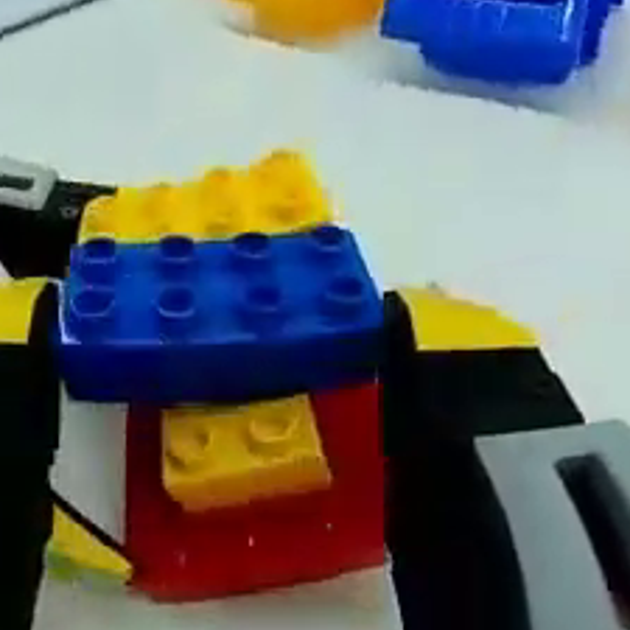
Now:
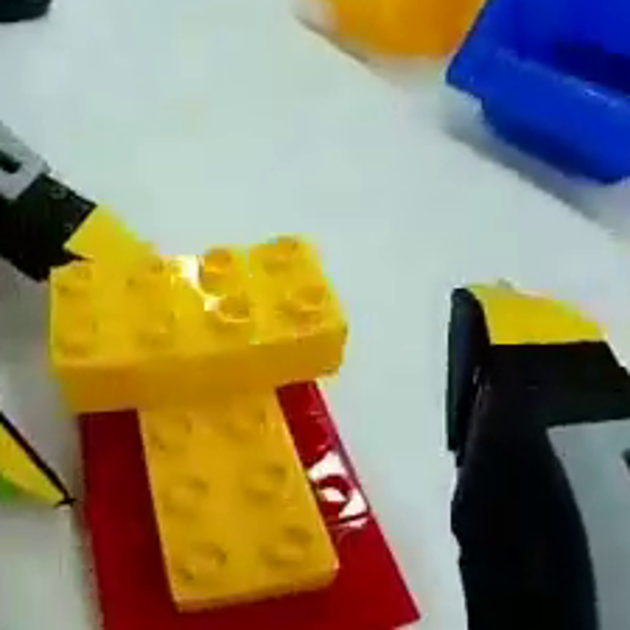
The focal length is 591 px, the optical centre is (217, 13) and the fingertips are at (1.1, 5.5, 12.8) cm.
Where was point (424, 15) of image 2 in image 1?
out of view
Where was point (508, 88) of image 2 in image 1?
[441, 25]
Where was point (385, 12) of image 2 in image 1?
out of view
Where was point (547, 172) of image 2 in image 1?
[498, 89]
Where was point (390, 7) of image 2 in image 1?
out of view
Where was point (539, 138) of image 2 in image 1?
[481, 61]
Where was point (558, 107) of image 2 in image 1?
[492, 29]
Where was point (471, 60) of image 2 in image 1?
[399, 10]
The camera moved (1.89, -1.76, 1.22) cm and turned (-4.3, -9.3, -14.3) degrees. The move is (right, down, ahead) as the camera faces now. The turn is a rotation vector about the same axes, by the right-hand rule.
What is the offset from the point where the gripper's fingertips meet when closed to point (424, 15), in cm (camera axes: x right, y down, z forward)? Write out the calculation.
In image 1: out of view, so can't triangulate
Estimated depth ≈ 36.1 cm
Right of the camera ≈ 13.2 cm
Down from the camera ≈ 0.1 cm
Offset = (right, down, depth) − fingertips = (13.2, 0.1, 36.1) − (1.1, 5.5, 12.8) = (12.1, -5.4, 23.3) cm
Between the fingers? no
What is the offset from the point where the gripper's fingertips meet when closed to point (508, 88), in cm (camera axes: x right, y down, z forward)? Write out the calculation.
In image 1: (441, 25)
Lens distortion: too large to triangulate
Estimated depth ≈ 26.1 cm
Right of the camera ≈ 14.1 cm
Down from the camera ≈ 3.6 cm
Offset = (right, down, depth) − fingertips = (14.1, 3.6, 26.1) − (1.1, 5.5, 12.8) = (13.0, -1.9, 13.3) cm
Between the fingers? no
